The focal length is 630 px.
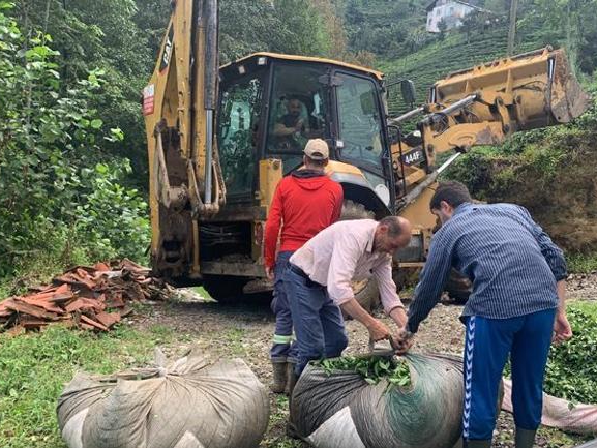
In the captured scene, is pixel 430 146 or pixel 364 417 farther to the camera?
pixel 430 146

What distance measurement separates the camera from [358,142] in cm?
634

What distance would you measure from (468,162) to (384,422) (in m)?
8.65

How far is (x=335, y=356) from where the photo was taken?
3.70 metres

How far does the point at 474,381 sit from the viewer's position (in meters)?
2.75

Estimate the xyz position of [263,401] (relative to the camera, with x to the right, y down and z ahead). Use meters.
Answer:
(-0.16, 0.83, 2.96)

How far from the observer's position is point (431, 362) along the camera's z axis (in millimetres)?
3083

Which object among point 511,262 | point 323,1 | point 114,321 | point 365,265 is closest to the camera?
point 511,262

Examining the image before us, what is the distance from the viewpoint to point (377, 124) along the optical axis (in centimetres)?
652

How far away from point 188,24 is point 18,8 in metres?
7.81

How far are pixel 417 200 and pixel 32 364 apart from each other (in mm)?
4378

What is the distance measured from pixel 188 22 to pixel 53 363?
121 inches

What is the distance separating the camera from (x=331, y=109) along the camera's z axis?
5992 mm

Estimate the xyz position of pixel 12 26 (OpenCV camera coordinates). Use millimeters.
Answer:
(-3033, -2105, 6910)

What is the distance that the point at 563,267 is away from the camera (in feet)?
9.67

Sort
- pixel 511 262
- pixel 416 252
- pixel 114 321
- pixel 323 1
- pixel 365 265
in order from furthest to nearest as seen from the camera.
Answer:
1. pixel 323 1
2. pixel 416 252
3. pixel 114 321
4. pixel 365 265
5. pixel 511 262

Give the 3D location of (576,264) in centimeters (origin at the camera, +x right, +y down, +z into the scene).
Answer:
(418, 61, 923)

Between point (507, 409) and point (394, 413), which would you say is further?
point (507, 409)

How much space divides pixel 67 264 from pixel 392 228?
18.5 feet

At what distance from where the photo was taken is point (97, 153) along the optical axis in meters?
12.8

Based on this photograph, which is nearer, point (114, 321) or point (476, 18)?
point (114, 321)

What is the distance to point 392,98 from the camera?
73.7 ft

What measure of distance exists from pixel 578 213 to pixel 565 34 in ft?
40.5
